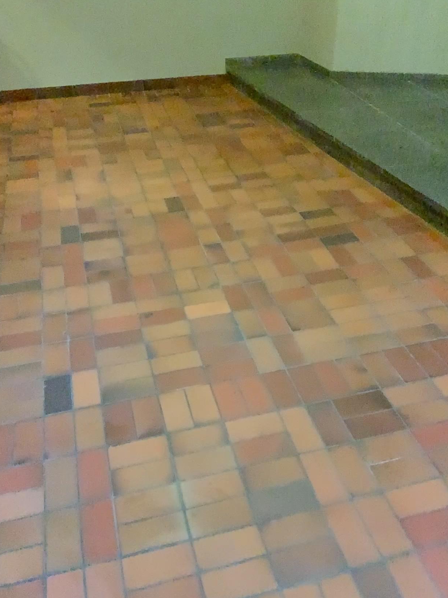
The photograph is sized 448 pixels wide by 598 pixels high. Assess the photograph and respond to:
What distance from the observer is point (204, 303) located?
2630mm

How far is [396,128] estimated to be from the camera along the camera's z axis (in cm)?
400

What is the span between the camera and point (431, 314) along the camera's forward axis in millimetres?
2538

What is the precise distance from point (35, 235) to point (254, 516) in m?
2.07

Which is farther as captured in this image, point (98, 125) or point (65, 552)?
point (98, 125)

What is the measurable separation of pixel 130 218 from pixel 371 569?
7.50 feet

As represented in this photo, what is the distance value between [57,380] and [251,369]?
0.75 metres

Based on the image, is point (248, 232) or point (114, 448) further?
point (248, 232)

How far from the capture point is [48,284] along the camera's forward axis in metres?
2.77

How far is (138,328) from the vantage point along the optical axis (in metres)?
2.49

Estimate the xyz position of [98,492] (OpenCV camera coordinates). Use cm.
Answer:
(-39, 60, 181)

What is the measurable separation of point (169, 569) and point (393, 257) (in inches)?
75.5

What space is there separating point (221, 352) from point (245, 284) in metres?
0.50

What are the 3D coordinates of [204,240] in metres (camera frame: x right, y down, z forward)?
(-0.10, -0.31, 3.09)

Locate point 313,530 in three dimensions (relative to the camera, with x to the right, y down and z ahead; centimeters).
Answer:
(26, 68, 169)

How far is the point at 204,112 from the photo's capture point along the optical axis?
4.80m

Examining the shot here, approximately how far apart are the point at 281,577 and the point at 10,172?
3.20 metres

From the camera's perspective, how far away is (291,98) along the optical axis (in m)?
4.64

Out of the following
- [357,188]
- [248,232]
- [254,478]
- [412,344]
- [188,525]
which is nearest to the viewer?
[188,525]

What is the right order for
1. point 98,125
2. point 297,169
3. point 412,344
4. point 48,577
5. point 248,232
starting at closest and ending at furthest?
1. point 48,577
2. point 412,344
3. point 248,232
4. point 297,169
5. point 98,125

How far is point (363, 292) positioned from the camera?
106 inches

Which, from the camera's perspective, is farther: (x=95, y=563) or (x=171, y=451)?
(x=171, y=451)

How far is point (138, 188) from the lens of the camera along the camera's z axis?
3.63m
